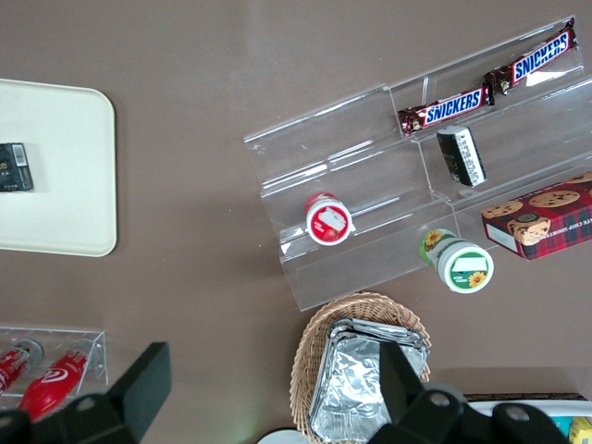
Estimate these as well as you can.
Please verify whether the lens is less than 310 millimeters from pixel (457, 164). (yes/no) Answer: No.
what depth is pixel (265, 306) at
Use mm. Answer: 619 millimeters.
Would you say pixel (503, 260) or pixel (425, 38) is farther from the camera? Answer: Pixel (503, 260).
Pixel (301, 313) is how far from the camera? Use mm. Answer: 622 millimeters.
